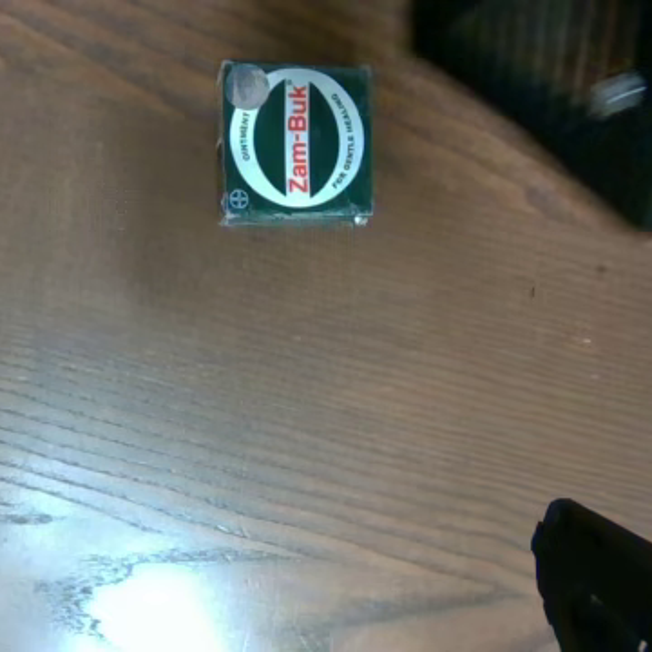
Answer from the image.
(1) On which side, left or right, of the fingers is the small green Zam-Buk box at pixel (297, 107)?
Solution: right
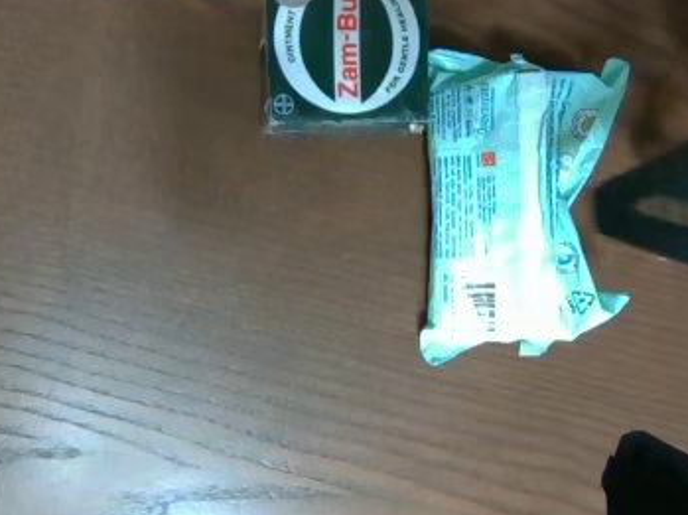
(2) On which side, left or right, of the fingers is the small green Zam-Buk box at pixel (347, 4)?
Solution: right
